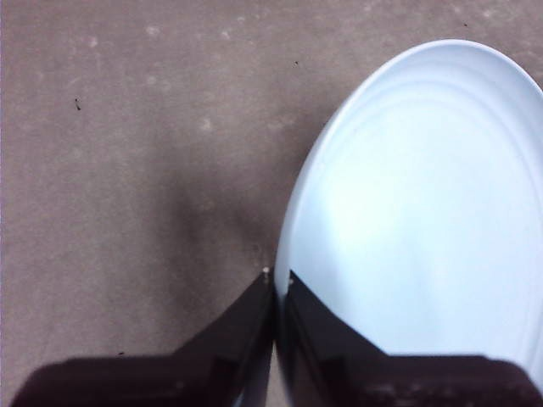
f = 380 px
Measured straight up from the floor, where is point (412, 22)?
0.0 centimeters
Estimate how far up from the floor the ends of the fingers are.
20.2 centimeters
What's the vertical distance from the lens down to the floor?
33.4 centimeters
